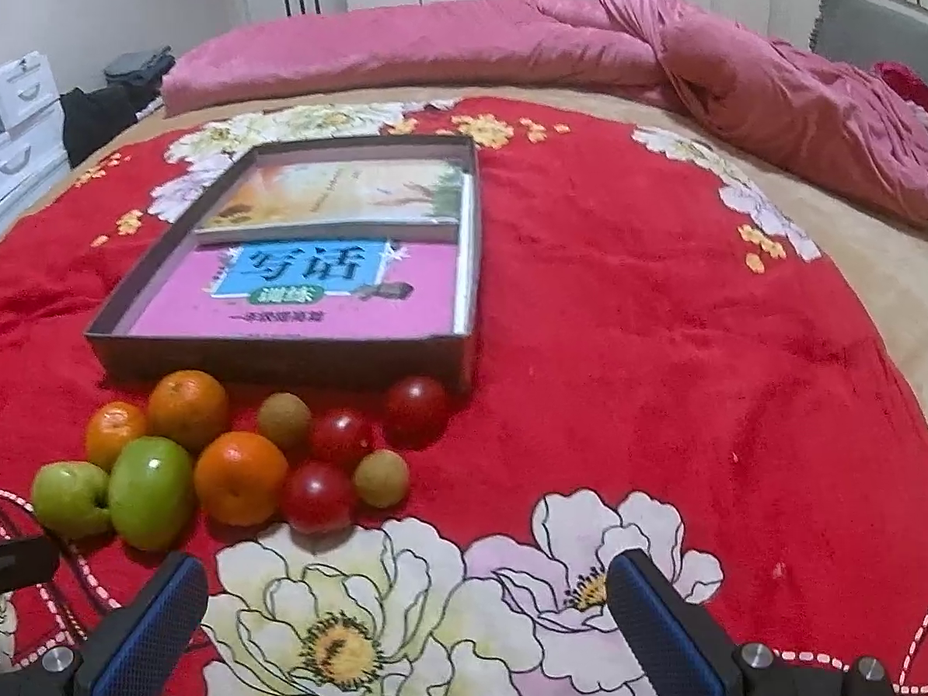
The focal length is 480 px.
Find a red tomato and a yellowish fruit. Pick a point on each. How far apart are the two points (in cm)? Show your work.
Red tomato: at (317, 499), depth: about 18.8 cm
Yellowish fruit: at (382, 478), depth: about 19.5 cm
Offset across the image: about 2.7 cm
Depth offset = 19.5 - 18.8 = 0.7 cm
Distance = sqrt(offset across the image^2 + depth offset^2) = sqrt(2.7^2 + 0.7^2) = 2.8 cm
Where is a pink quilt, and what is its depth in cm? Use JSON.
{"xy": [347, 50], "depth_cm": 63.7}
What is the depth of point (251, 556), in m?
0.190
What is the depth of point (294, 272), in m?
0.305
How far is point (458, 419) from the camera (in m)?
0.221
